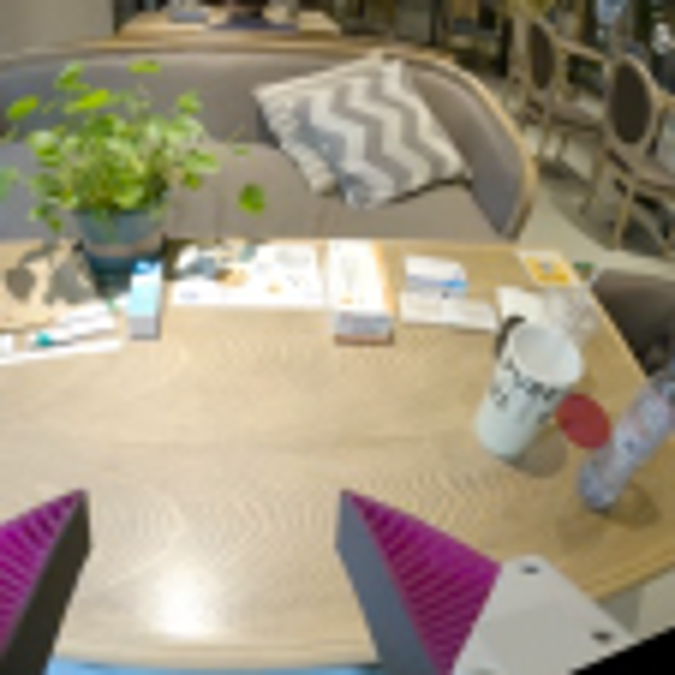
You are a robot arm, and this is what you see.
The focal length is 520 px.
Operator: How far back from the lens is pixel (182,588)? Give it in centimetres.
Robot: About 41.4 cm
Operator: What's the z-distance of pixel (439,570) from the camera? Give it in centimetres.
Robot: About 11.0 cm
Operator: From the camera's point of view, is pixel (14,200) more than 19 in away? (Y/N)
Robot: Y
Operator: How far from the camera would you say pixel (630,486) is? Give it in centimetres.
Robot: About 55.9 cm
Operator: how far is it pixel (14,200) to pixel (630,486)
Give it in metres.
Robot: About 1.443 m
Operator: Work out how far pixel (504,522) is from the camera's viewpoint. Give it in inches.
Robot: About 20.2 in
